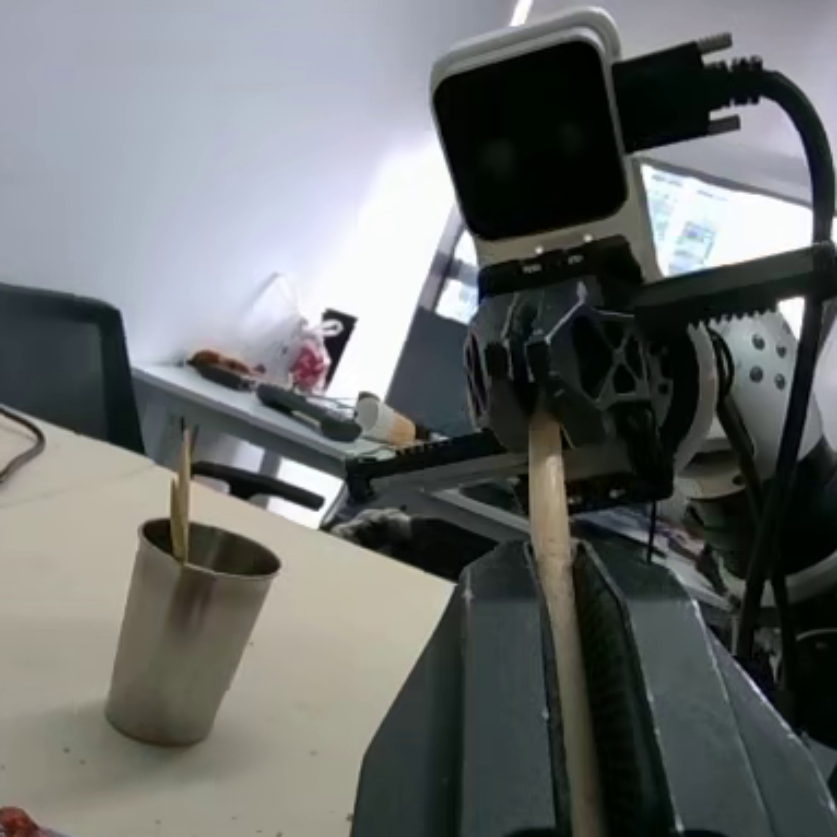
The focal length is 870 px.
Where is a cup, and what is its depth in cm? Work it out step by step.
Location: (191, 630)
Endpoints: (132, 737), (218, 527)
Size in pixels = sqrt((218 - 132)**2 + (737 - 527)**2) = 227 px
Real size ~ 10.2 cm
Depth = focal length * real size / size in pixels = 870 * 10.2 / 227 = 39.1 cm
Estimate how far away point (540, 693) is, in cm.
6.5
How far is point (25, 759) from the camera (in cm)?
33.5
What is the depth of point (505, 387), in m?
0.164
